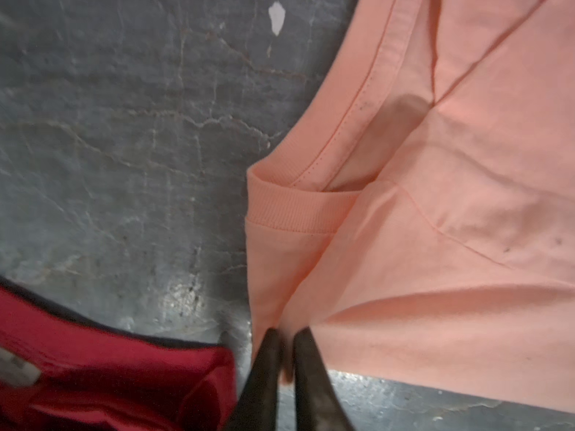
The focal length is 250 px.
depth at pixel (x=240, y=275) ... 10.8 cm.
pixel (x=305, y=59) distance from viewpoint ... 9.5 cm.
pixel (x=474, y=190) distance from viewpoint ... 10.5 cm.
